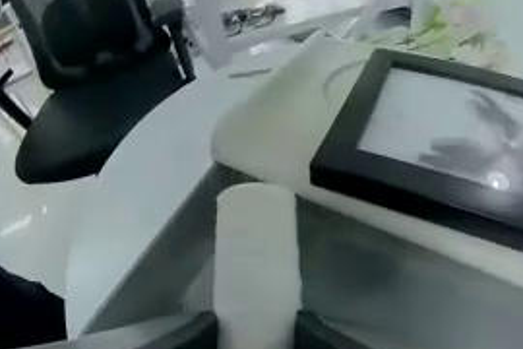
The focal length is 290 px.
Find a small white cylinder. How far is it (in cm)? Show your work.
Pixel: (256, 291)
Edge pixels: (214, 299), (299, 299)
Apparent size = 299 - 214 = 85 px
Physical size ≈ 3.1 cm
Depth = focal length × physical size / apparent size = 290 × 3.1 / 85 = 10.6 cm
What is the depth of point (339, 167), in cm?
11.9
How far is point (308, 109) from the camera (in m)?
0.17
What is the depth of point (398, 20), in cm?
63.8
